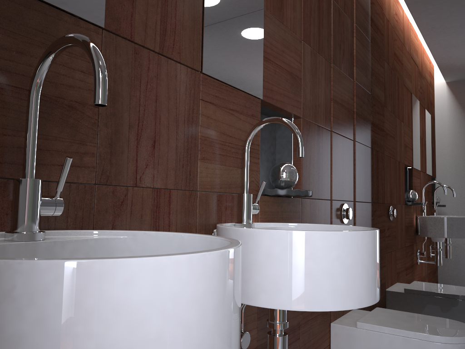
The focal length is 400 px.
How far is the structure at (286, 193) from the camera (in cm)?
144.1
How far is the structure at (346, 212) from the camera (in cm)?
194.4
